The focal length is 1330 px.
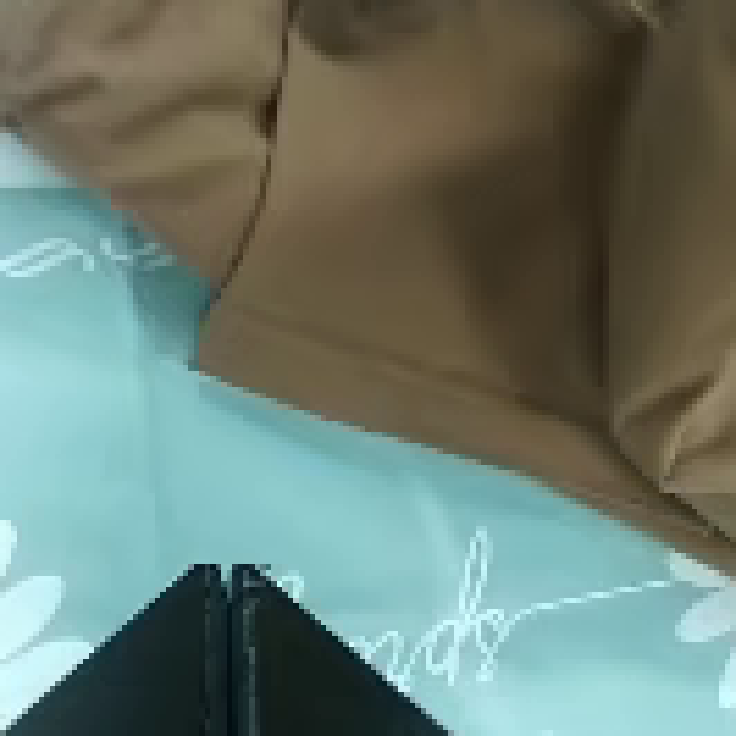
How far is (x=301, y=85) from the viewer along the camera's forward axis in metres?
0.369

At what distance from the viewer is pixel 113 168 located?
345mm

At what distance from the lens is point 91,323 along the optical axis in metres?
0.341

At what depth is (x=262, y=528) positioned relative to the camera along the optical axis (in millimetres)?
361

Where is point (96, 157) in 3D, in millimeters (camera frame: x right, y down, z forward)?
(-70, -55, 343)

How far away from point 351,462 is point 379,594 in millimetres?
39

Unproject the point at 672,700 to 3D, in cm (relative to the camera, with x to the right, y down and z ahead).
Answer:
(9.6, 10.5, 42.7)

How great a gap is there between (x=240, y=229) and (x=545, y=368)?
10.3 centimetres

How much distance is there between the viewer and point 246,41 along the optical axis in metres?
0.365

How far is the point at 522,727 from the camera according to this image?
397 mm

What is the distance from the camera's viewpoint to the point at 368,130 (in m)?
0.379

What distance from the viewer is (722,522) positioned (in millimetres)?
415

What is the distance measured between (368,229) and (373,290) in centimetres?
1.7

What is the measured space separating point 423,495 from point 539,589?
5.0 centimetres

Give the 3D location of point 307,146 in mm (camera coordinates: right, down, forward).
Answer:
(-17, -61, 370)

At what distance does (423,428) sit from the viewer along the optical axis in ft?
1.267

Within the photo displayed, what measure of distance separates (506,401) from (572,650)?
0.261 feet

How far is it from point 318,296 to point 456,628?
0.344ft
